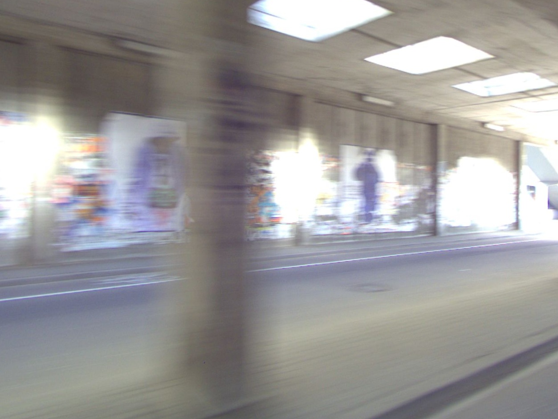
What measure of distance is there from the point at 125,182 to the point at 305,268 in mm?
4763

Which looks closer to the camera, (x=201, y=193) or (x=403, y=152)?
(x=201, y=193)

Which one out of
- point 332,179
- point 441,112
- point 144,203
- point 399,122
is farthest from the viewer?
point 441,112

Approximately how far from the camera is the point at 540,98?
14200mm

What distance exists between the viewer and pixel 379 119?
52.1 feet

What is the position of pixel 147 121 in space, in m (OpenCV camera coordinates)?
(-3.21, -2.09, 11.03)

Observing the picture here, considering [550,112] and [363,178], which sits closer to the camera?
[363,178]

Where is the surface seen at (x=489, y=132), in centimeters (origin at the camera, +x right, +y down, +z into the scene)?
(998, -349, 1987)

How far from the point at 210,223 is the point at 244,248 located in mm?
281

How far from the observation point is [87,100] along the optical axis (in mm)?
10255

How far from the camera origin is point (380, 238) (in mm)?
15471

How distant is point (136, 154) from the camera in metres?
10.9

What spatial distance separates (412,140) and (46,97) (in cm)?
1261

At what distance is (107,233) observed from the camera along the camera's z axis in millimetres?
10615

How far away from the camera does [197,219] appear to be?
278 centimetres

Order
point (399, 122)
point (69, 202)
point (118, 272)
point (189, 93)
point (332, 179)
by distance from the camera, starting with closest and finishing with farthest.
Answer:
point (189, 93) < point (118, 272) < point (69, 202) < point (332, 179) < point (399, 122)

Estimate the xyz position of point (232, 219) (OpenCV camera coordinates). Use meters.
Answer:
(-0.30, 0.06, 2.90)

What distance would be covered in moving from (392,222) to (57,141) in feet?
37.3

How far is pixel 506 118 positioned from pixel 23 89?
17891 mm

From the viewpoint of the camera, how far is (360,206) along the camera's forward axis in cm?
1547

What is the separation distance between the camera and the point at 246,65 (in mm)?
2942

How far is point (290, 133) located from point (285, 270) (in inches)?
212

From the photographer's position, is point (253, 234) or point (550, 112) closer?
point (253, 234)
